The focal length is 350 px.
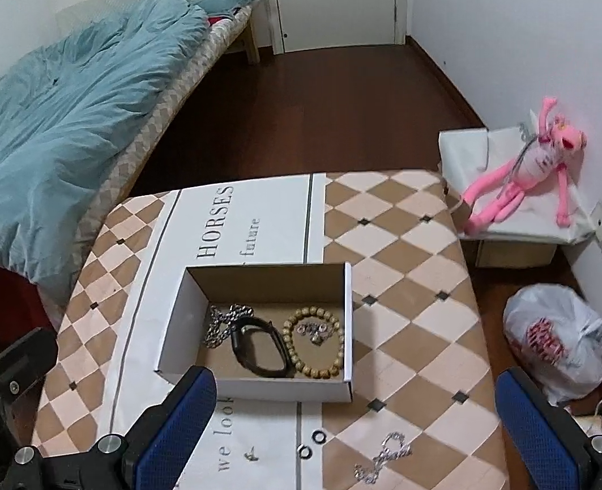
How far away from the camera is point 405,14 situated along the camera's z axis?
1.975m

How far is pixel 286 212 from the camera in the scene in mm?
496

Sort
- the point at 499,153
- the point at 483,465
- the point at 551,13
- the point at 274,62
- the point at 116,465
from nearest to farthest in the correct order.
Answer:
the point at 116,465
the point at 483,465
the point at 551,13
the point at 499,153
the point at 274,62

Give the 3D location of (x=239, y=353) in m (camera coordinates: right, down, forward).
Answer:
(-0.064, 0.107, 0.336)

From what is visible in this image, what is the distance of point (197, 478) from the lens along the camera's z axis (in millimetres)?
281

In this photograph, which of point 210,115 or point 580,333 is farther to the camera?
point 210,115

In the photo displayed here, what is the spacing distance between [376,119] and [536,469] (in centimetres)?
157.1

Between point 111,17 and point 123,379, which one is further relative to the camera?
point 111,17

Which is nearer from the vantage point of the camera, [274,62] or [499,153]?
[499,153]

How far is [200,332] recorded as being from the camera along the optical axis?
1.268 feet

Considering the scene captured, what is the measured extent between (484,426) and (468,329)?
0.108 metres

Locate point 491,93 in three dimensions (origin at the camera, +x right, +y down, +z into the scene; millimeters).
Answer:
(701, -598, 1101)

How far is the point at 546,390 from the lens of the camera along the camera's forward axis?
23.96 inches

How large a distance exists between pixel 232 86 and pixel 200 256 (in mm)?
1817

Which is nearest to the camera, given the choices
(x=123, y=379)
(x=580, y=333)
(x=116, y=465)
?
(x=116, y=465)

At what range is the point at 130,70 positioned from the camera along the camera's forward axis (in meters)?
0.804

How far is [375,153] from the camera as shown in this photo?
1310 mm

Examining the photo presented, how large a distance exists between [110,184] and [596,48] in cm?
111.9

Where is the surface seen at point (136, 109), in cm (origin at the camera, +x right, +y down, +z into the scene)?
(-41.2, -33.3, 74.6)

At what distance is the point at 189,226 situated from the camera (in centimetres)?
51.4

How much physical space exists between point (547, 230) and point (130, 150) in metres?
1.023

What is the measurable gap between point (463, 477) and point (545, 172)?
0.777 m

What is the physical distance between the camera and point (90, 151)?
0.591m
